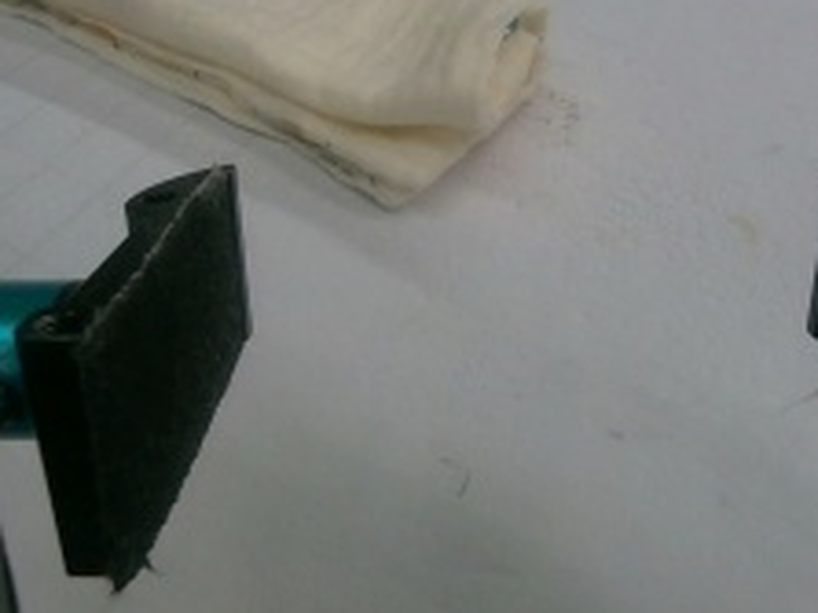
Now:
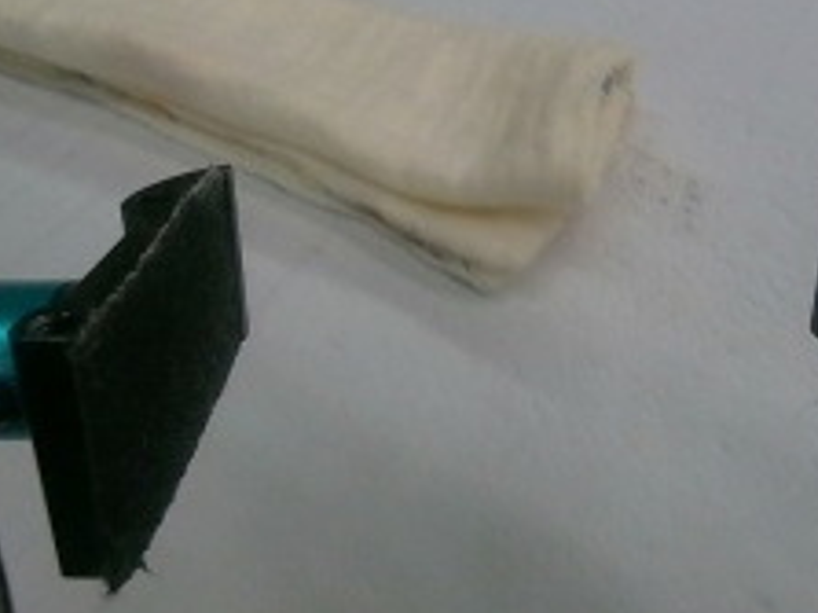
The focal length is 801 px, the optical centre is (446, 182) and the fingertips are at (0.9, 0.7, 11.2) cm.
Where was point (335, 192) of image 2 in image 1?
[260, 112]
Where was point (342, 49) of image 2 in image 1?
out of view
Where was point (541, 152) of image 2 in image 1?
[444, 74]
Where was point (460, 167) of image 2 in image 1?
[374, 89]
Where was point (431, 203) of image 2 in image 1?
[345, 122]
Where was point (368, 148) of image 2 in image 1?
[291, 69]
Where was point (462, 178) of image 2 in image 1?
[373, 97]
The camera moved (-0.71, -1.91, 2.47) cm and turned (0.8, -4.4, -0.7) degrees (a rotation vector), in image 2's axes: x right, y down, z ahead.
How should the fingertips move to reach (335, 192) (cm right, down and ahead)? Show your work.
In image 1: (260, 112)
Lens distortion: small
With the camera's turn undone = (260, 112) rotated by (-0.8, 4.4, 0.7) degrees = (325, 122)
Shift in y = 122 − 192 = -70 px
Pixels from centre = 122 − 182 = -60 px
Depth = (focal length × move down − pixels from centre × move ahead) ÷ shift = (801 × (-1.91) − (-60) × 2.47) ÷ (-70) = (-1529.91 − (-148.2)) ÷ (-70) = -1381.71 ÷ (-70) = 19.7 cm
Right of the camera = (x − centre x) × depth ÷ focal length = (335 − 446) × 19.7 ÷ 801 = -2.7 cm
Down from the camera = (y − centre y) × depth ÷ focal length = (192 − 182) × 19.7 ÷ 801 = 0.2 cm
From the fingertips = (right, down, depth) − fingertips = (-2.7, 0.2, 19.7) − (0.9, 0.7, 11.2) = (-3.6, -0.5, 8.5) cm
Between the fingers? no
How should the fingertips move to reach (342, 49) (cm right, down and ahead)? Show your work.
In image 1: out of view, so can't triangulate
Estimated depth ≈ 22.3 cm
Right of the camera = (x − centre x) × depth ÷ focal length = (342 − 446) × 22.3 ÷ 801 = -2.9 cm
Down from the camera = (y − centre y) × depth ÷ focal length = (49 − 182) × 22.3 ÷ 801 = -3.7 cm
From the fingertips = (right, down, depth) − fingertips = (-2.9, -3.7, 22.3) − (0.9, 0.7, 11.2) = (-3.8, -4.4, 11.1) cm
Between the fingers? no
